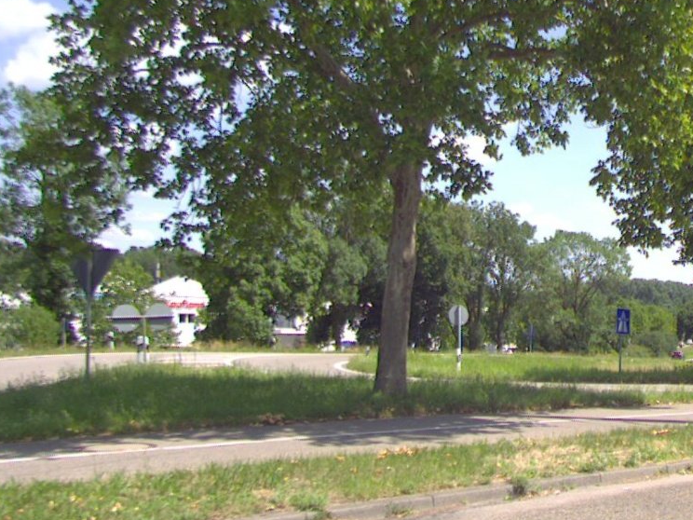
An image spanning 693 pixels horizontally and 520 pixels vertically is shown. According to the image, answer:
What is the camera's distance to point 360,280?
2986 inches

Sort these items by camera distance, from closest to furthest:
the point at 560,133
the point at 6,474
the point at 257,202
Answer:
the point at 6,474, the point at 560,133, the point at 257,202

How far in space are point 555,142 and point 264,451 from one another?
27.0ft

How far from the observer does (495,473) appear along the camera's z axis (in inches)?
332

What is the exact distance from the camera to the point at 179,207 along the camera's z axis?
16.8 metres

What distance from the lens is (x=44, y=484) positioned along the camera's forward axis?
25.3 ft

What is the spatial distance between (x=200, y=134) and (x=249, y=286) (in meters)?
51.6

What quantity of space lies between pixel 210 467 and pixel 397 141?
5.05 metres

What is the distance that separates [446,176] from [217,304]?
57.5 m

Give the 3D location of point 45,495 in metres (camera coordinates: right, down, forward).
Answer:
(-2.20, 1.71, 7.40)

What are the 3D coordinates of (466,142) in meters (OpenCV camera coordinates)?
(2.65, -2.47, 20.25)

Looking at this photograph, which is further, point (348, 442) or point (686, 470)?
point (348, 442)

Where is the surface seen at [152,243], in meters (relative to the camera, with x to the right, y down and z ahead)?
(-3.20, -0.24, 16.80)

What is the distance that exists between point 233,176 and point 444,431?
9.20 meters

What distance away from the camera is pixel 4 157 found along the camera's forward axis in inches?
613

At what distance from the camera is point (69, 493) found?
759cm

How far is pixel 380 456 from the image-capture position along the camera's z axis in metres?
9.11

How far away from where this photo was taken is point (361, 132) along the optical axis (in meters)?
12.1

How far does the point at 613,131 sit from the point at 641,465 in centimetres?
488

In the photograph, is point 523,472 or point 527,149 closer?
point 523,472

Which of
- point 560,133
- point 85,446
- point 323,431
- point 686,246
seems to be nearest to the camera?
point 85,446

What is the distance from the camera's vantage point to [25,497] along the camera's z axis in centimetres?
730

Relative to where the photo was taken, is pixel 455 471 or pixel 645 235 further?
pixel 645 235
